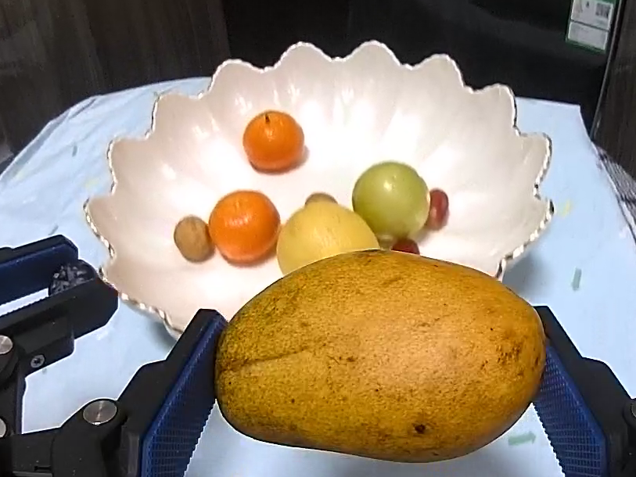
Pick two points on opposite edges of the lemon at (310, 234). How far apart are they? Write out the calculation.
True size ~ 4.9 cm
Edges: (277, 244), (363, 220)
Apparent size = sqrt((363 - 277)**2 + (244 - 220)**2) = 89 px
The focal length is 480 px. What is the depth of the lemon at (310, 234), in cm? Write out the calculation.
Depth = focal length * true size / apparent size = 480 * 4.9 / 89 = 26.4 cm
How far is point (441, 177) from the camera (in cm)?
35.0
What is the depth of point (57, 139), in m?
0.42
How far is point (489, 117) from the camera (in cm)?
33.3
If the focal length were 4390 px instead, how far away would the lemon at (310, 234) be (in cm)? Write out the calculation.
Depth = focal length * true size / apparent size = 4390 * 4.9 / 89 = 241.7 cm
